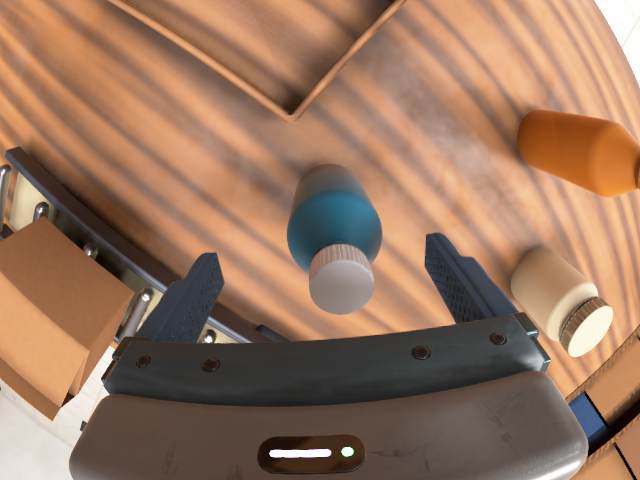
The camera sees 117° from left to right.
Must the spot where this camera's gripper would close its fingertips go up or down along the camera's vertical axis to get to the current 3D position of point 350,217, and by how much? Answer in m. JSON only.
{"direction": "up", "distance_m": 0.022}

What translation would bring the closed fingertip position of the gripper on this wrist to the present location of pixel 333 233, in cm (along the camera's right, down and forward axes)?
(0.6, -1.3, -1.4)

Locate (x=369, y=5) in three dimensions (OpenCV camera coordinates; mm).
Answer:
(38, -178, 188)

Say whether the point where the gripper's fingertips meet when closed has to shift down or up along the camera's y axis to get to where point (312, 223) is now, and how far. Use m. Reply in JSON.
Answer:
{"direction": "up", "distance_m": 0.019}

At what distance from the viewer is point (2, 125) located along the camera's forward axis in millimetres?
208

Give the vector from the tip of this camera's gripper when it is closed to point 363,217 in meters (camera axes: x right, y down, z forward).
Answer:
(0.022, -0.022, -0.003)

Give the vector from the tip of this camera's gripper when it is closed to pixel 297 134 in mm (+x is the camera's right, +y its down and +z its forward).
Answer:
(-19, -93, 72)

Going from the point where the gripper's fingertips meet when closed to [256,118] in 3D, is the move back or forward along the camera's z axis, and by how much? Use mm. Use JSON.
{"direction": "forward", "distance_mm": 66}

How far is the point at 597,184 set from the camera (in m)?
0.149

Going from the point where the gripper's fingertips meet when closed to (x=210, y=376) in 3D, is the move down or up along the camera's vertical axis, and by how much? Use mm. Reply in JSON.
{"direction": "down", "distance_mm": 22}

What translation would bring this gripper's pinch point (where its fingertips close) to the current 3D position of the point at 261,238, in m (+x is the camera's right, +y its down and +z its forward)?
(-0.053, -0.012, 0.109)

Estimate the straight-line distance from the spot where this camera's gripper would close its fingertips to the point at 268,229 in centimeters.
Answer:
11.6

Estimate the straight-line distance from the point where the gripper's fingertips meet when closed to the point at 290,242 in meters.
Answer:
0.021

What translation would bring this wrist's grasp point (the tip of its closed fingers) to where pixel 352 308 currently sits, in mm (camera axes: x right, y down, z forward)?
(13, 20, -30)

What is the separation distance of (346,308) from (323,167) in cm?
12.7

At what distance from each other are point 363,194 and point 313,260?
0.063 m

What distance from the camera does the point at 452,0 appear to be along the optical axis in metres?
0.186

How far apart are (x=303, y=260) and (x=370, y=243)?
1.43 inches

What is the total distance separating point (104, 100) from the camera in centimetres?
21.4

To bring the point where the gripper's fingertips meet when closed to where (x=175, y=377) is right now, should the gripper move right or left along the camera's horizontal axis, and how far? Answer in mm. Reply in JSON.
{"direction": "left", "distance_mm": 36}
